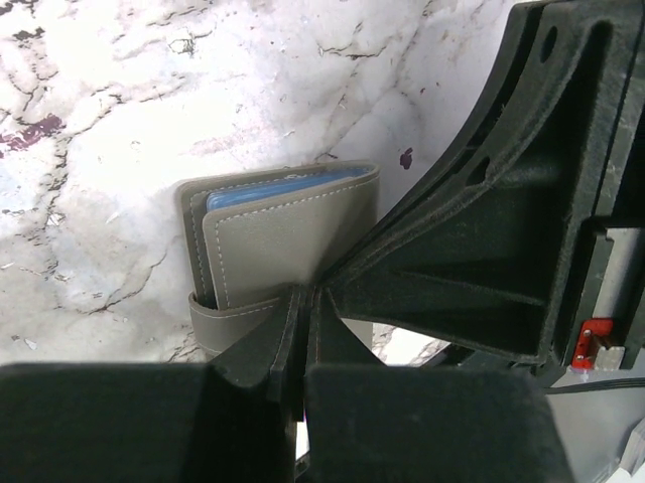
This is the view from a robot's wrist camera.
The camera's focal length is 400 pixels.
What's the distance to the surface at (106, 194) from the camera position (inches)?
5.0 inches, roughly.
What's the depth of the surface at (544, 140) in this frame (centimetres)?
It's 10.0 centimetres away.
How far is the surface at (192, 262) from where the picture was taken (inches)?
5.7 inches, roughly.
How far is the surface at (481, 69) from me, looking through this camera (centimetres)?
It's about 18.6 centimetres away.
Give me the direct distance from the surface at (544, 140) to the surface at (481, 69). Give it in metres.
My estimate is 0.105 metres.
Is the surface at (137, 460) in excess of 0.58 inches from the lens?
yes
